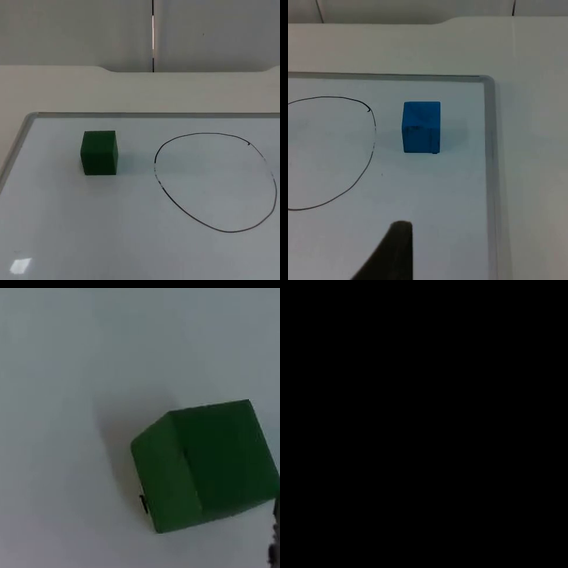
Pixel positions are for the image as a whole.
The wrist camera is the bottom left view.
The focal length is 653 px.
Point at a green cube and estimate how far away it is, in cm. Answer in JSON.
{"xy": [206, 463], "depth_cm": 29.9}
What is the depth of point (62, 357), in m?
0.363
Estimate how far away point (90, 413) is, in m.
0.353
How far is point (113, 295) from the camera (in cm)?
39.7
